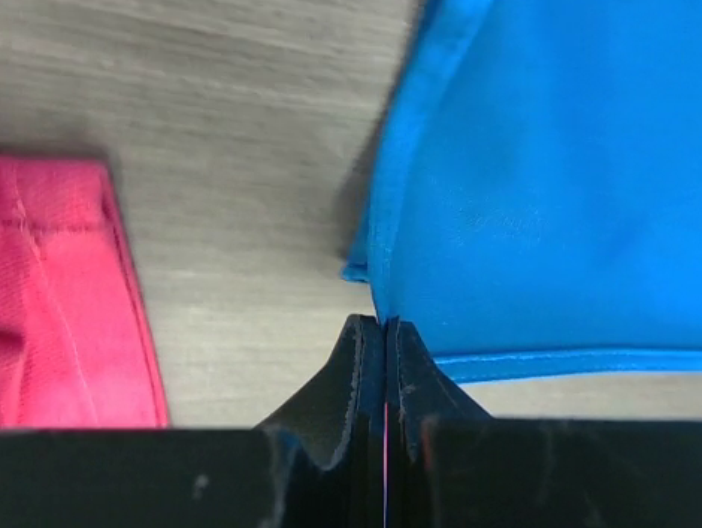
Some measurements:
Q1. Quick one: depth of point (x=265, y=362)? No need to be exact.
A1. Point (x=265, y=362) sits about 18 centimeters away.

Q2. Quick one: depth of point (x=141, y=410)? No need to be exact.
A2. Point (x=141, y=410) sits about 17 centimeters away.

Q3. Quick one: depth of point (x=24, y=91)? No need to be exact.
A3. Point (x=24, y=91) sits about 11 centimeters away.

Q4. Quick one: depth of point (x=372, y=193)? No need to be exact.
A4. Point (x=372, y=193) sits about 14 centimeters away.

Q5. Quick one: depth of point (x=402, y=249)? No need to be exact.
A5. Point (x=402, y=249) sits about 15 centimeters away.

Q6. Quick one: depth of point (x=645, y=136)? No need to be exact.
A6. Point (x=645, y=136) sits about 14 centimeters away.

